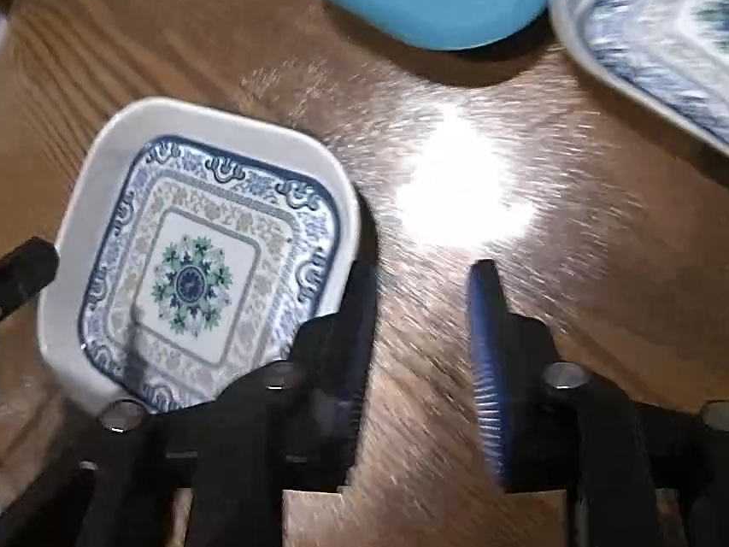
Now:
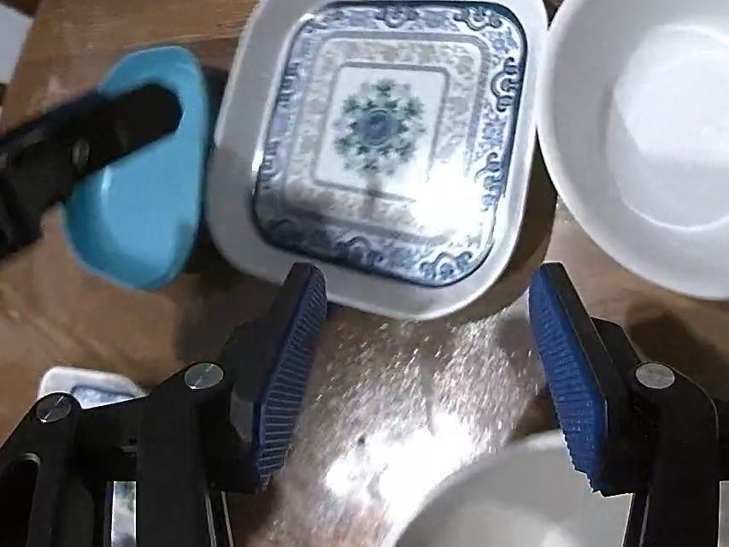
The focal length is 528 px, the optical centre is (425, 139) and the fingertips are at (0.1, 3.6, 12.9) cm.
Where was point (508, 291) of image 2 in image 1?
out of view
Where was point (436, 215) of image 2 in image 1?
out of view
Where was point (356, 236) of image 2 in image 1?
[698, 96]
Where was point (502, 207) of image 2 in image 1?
out of view
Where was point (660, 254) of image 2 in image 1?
out of view
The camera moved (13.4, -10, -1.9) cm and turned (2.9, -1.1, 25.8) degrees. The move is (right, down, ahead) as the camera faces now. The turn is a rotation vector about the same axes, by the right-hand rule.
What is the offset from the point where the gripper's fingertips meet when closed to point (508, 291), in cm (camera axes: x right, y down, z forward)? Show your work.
In image 1: out of view, so can't triangulate
Depth ≈ 19.6 cm
Right of the camera ≈ 3.2 cm
Down from the camera ≈ 5.9 cm
Offset = (right, down, depth) - fingertips = (3.2, 5.9, 19.6) - (0.1, 3.6, 12.9) = (3.1, 2.3, 6.7) cm
Between the fingers? no
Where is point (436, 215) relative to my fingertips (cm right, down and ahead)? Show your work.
In image 1: out of view, so can't triangulate
Depth ≈ 21.2 cm
Right of the camera = (x - centre x) · depth / focal length = (436 - 425) · 21.2 / 528 = 0.4 cm
Down from the camera = (y - centre y) · depth / focal length = (215 - 139) · 21.2 / 528 = 3.1 cm
Offset = (right, down, depth) - fingertips = (0.4, 3.1, 21.2) - (0.1, 3.6, 12.9) = (0.3, -0.5, 8.3) cm
Between the fingers? no
